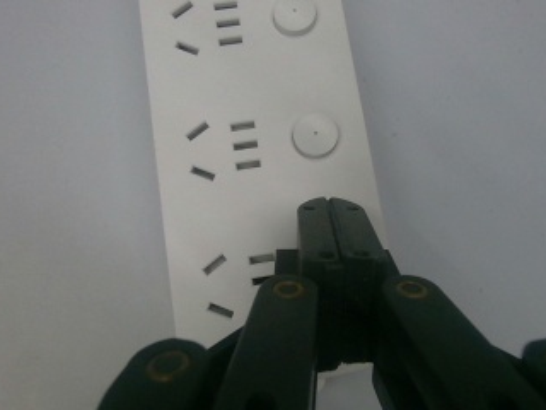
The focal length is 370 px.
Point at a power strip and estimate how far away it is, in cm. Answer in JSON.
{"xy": [251, 94], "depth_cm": 11.6}
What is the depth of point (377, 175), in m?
0.146
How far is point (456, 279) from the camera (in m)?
0.141
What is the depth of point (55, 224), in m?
0.141
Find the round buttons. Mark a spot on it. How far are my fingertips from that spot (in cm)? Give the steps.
Where the fingertips would meet: pixel (317, 226), depth ≈ 11.2 cm
Round buttons: pixel (314, 134), depth ≈ 11.4 cm
Ahead = object depth - fingertip depth = 11.4 - 11.2 = 0.2 cm
Right of the fingertips ≈ -0.1 cm
Down from the fingertips ≈ -2.8 cm
Distance = √(ahead² + right² + down²) = √(0.2² + (-0.1)² + (-2.8)²) = 2.8 cm
